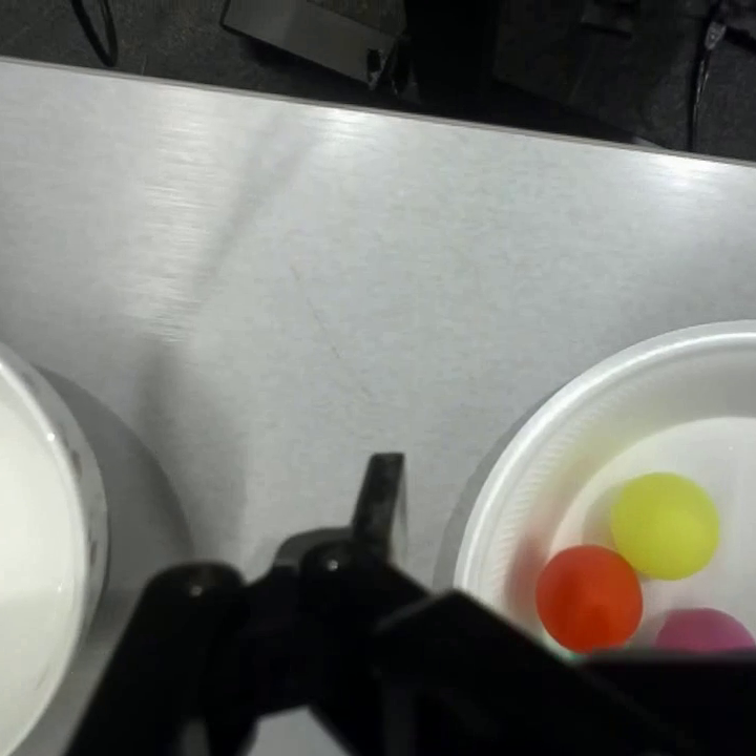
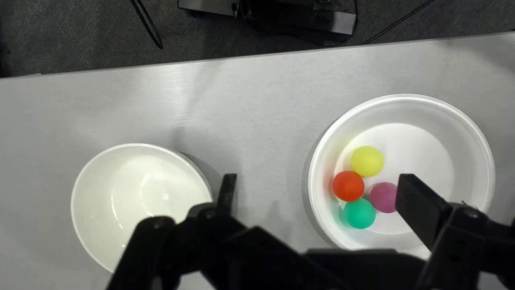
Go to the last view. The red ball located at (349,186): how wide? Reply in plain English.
Around 39 millimeters, I'd say.
